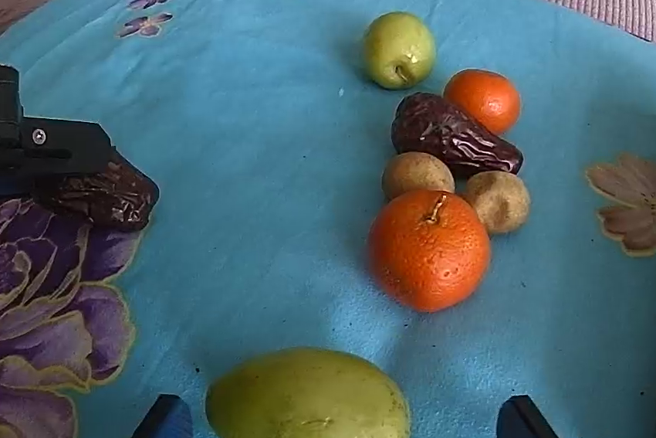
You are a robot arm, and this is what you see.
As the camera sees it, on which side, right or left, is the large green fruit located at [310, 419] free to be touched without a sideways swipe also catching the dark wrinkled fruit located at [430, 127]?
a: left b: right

a

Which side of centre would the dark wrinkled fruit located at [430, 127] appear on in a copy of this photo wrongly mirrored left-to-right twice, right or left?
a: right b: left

a

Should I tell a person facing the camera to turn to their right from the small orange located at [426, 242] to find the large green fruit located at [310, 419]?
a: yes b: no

a

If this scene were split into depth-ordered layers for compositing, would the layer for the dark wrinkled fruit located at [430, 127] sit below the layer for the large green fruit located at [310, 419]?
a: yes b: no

a

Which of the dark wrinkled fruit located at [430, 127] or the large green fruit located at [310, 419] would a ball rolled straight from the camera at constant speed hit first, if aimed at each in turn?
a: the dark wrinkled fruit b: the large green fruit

b

